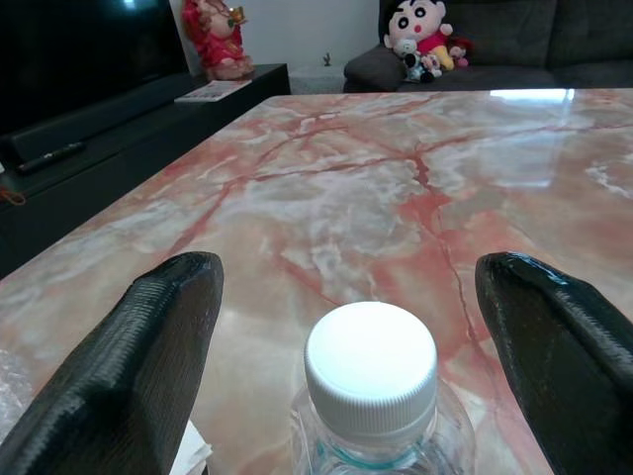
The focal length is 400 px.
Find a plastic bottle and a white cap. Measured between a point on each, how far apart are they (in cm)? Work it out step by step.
Plastic bottle: pixel (374, 411), depth ≈ 7.8 cm
White cap: pixel (370, 351), depth ≈ 8.7 cm
Difference across the image ≈ 0.9 cm
Depth difference = 8.7 - 7.8 = 0.9 cm
Straight-line distance = sqrt(difference across the image^2 + depth difference^2) = sqrt(0.9^2 + 0.9^2) = 1.3 cm
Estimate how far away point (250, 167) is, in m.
0.521
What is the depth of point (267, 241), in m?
0.368
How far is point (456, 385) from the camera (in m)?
0.223
